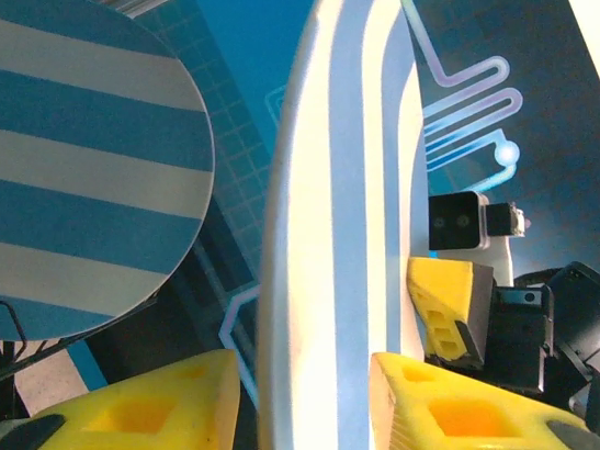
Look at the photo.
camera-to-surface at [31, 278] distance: 24 centimeters
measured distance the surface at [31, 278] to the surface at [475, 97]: 65 centimeters
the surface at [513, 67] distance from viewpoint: 66 centimeters
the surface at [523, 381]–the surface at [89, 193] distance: 27 centimeters
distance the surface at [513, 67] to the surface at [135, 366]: 78 centimeters
